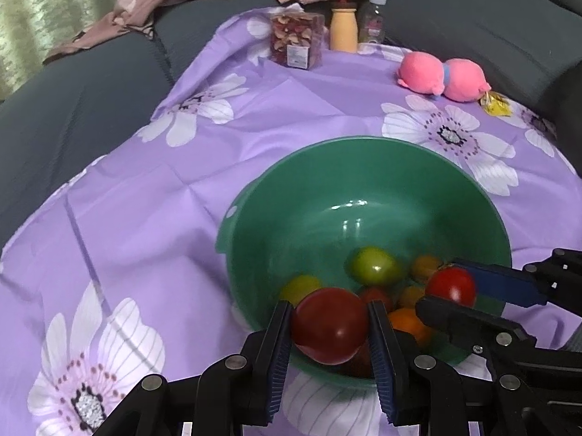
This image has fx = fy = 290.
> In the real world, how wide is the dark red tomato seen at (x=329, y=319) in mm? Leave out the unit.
29
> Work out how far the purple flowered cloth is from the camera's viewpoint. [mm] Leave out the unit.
219
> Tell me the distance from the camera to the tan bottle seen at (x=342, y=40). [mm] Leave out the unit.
564
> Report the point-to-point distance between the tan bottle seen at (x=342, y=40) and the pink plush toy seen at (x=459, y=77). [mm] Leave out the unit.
299
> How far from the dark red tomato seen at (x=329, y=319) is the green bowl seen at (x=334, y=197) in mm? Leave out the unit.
188
